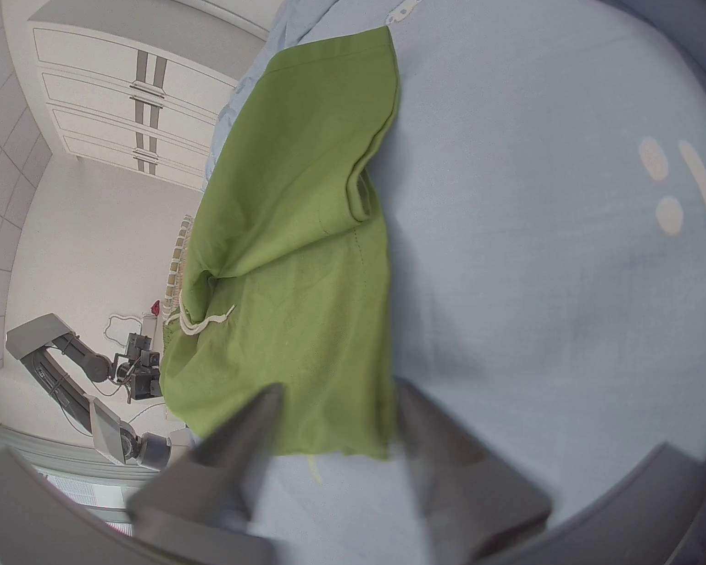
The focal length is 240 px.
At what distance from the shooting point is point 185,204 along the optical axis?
7.084 feet

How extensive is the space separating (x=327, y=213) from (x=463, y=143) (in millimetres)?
76

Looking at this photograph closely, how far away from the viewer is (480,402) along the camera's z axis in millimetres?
73

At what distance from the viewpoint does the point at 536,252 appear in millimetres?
68

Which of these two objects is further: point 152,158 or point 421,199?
point 152,158

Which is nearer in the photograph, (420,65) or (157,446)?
(420,65)

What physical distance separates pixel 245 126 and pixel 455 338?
0.190 metres

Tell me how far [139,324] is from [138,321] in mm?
42

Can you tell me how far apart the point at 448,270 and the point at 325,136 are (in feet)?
0.415

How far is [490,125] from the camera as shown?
0.273 ft

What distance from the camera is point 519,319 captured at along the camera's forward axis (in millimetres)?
70

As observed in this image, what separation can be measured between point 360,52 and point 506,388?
0.648 feet

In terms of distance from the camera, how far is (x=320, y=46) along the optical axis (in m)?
0.117

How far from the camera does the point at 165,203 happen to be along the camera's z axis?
6.686 ft

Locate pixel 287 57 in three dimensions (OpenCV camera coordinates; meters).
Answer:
(-0.042, -0.157, 0.120)

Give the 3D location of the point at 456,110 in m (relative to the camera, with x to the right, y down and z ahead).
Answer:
(0.053, -0.083, 0.096)

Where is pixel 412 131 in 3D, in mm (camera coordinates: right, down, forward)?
(35, -83, 116)

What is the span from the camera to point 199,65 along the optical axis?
2.541 ft

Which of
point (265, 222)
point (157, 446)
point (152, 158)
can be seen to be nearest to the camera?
point (265, 222)

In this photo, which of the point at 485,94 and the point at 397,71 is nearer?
the point at 485,94

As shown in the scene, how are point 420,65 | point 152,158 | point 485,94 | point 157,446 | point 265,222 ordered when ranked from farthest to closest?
point 152,158
point 157,446
point 265,222
point 420,65
point 485,94

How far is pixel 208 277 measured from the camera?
264 mm

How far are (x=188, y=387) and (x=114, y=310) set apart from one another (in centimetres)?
345.6
